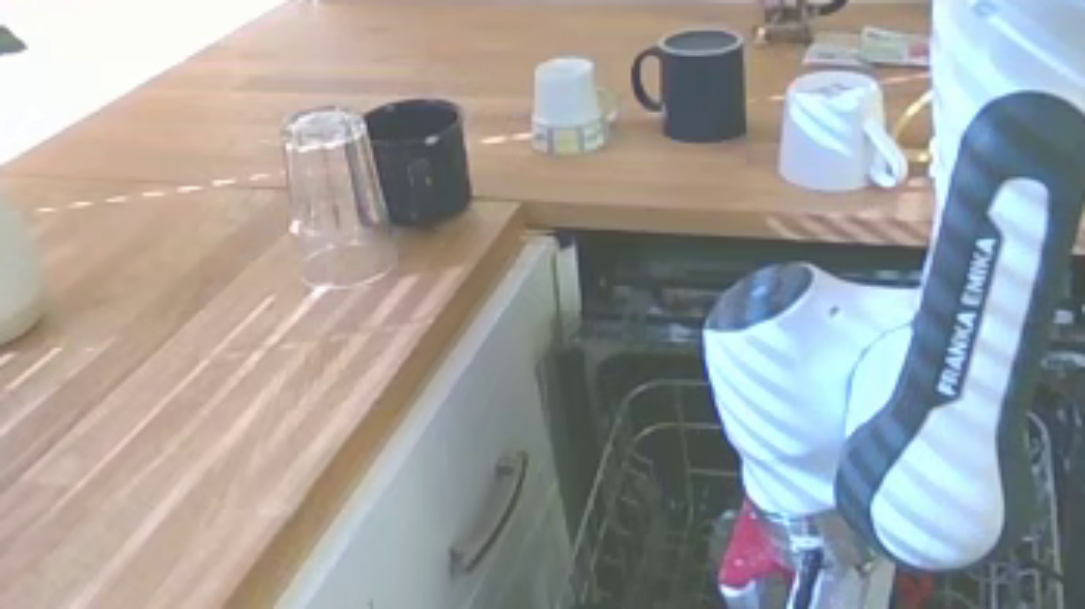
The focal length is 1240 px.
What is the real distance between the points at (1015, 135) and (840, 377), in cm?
21.1
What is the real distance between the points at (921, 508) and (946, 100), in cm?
19.8
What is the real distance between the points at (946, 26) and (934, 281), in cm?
12.2
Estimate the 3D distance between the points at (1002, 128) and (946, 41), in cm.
5.9
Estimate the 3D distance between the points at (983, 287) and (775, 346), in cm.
14.9
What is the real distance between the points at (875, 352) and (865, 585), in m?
0.18
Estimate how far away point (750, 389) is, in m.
0.70
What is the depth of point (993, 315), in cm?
57.6
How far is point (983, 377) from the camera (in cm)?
58.5
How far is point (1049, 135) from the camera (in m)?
0.55
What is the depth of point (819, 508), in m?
0.73
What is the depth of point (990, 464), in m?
0.59
